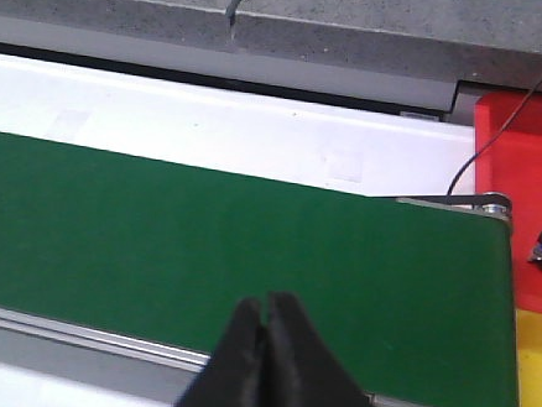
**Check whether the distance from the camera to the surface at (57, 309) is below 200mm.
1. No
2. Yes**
1.

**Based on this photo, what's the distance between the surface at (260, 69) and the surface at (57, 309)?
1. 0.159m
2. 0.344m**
2.

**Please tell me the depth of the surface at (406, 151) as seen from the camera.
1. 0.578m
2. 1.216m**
1.

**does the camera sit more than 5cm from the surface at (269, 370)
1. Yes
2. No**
1.

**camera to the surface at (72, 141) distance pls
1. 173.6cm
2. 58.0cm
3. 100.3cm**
2.

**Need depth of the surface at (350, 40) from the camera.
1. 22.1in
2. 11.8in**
1.

